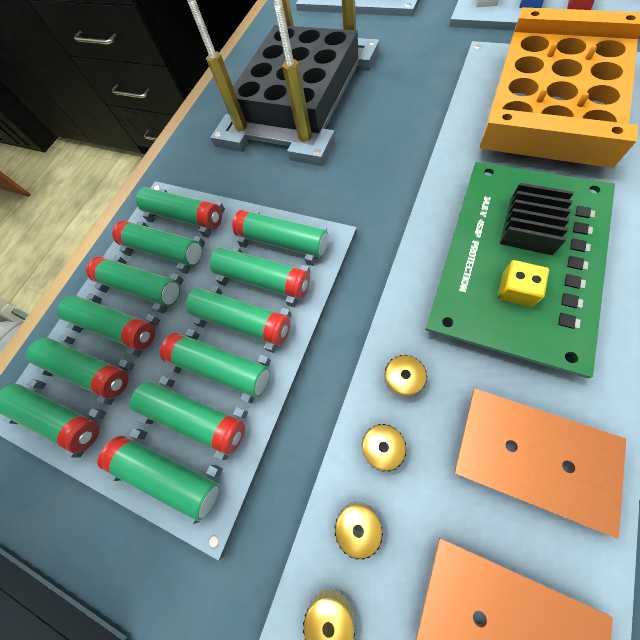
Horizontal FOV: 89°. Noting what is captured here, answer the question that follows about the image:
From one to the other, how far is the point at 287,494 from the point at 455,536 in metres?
0.084

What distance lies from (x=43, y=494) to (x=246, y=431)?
12.8 centimetres

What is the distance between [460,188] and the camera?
22.5 cm

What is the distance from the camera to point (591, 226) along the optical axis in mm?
187

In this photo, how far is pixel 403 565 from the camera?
0.494 ft

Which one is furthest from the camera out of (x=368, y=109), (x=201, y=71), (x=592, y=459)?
(x=201, y=71)

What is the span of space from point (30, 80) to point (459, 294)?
192.5 centimetres

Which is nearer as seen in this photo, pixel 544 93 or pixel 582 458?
pixel 582 458

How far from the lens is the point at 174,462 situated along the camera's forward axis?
17.2 centimetres

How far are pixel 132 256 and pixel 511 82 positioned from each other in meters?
0.300

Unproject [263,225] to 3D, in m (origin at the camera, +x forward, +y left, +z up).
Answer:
(0.214, 0.037, 0.062)

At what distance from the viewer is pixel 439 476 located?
16.2cm

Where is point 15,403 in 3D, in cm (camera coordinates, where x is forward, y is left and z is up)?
(19.0, 17.7, -4.9)

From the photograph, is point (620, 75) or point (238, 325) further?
point (620, 75)

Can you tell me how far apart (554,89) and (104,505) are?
1.287ft

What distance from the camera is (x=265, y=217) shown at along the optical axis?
8.56 inches

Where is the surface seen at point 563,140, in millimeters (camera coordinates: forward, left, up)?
(199, -149, 110)

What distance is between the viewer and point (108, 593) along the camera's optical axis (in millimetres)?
168

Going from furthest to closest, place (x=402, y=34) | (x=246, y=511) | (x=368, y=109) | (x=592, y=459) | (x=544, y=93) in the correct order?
(x=402, y=34) → (x=368, y=109) → (x=544, y=93) → (x=246, y=511) → (x=592, y=459)

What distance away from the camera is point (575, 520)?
140mm

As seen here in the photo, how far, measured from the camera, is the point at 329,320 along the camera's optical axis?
0.683 feet

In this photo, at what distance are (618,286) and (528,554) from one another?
15.0 cm

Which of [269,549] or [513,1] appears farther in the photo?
[513,1]
